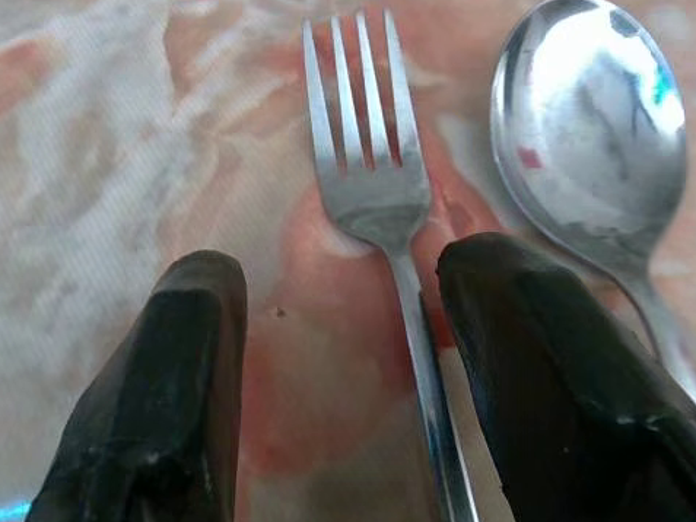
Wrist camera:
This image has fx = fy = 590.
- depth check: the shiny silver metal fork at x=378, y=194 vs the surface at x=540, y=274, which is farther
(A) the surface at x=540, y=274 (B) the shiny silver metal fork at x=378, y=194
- B
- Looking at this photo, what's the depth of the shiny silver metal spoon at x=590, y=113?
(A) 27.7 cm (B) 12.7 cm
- B
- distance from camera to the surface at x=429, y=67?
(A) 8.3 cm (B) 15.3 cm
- B
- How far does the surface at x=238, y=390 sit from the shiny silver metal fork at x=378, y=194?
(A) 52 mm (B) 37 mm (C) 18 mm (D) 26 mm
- A
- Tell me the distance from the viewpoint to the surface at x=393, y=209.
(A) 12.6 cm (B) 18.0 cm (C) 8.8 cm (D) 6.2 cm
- A
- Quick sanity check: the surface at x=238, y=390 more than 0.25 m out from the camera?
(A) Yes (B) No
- B
